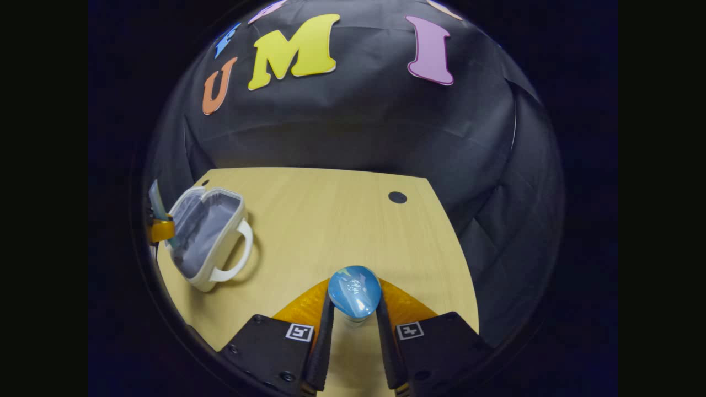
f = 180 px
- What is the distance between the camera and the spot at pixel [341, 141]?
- 591 mm.
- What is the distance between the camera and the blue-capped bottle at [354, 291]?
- 109 mm.
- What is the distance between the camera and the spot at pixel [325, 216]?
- 432 mm.
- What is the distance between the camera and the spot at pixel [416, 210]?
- 468 mm.
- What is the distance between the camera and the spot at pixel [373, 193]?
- 515 mm.
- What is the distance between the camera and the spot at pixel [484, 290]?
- 731 mm.
